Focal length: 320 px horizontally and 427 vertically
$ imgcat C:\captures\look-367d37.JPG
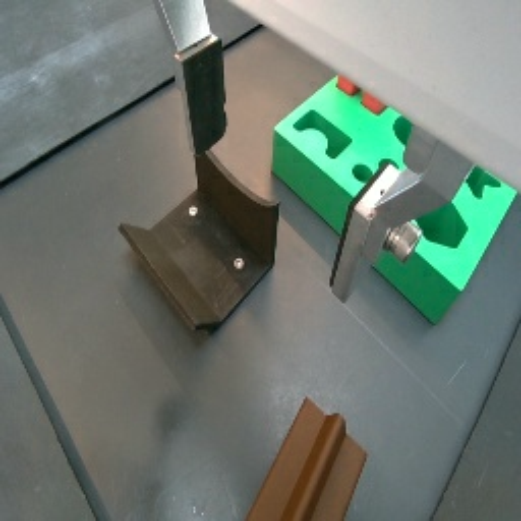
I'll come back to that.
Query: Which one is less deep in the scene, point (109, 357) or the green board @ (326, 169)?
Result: Point (109, 357).
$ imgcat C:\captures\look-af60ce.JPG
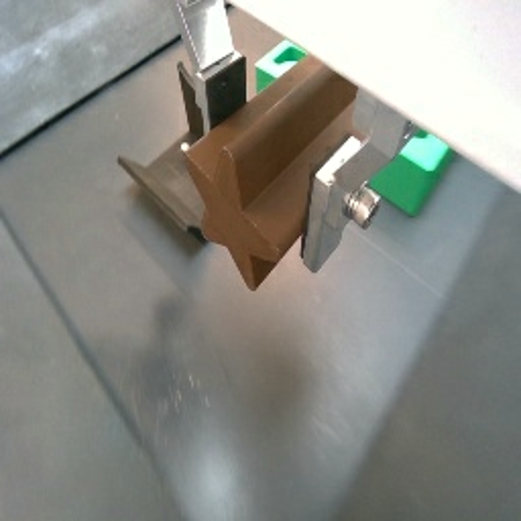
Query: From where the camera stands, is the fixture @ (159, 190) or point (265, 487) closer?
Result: Point (265, 487).
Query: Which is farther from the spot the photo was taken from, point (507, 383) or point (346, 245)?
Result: Point (346, 245).
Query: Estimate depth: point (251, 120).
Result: 5.1 inches.
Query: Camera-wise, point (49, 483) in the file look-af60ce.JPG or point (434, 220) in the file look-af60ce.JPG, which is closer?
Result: Point (49, 483) in the file look-af60ce.JPG.
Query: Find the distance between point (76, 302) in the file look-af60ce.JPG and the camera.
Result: 12.2 inches.
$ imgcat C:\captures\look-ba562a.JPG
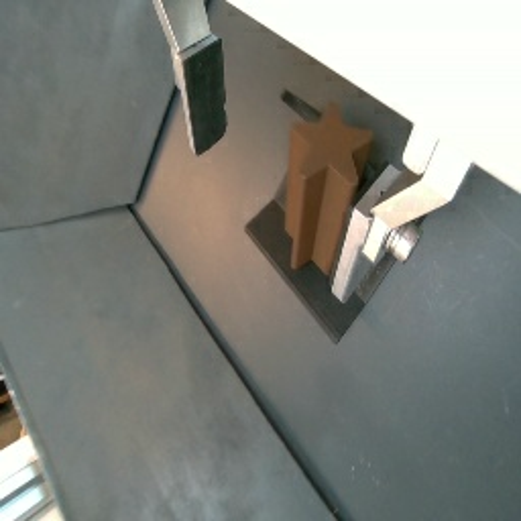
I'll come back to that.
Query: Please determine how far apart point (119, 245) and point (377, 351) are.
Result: 13.3 inches.
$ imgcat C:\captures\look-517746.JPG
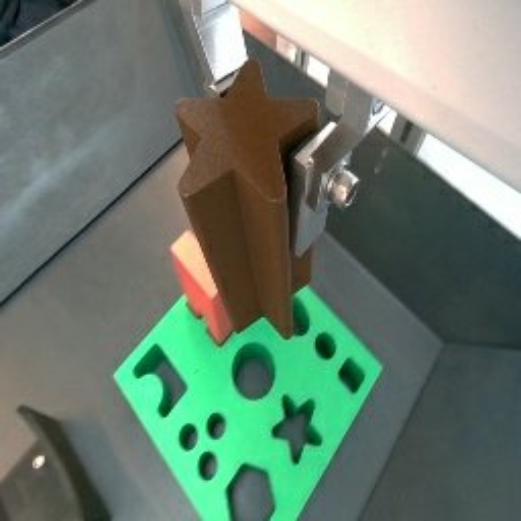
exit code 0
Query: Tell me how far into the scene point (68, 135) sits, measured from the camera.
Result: 19.2 inches.
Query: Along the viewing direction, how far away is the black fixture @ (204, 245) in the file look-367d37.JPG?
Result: 13.5 inches.
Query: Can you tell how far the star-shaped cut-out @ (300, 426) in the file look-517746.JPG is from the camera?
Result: 15.7 inches.
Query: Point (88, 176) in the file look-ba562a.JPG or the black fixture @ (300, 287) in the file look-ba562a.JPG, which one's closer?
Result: The black fixture @ (300, 287) in the file look-ba562a.JPG.
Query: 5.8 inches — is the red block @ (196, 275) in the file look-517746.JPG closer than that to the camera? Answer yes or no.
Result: No.
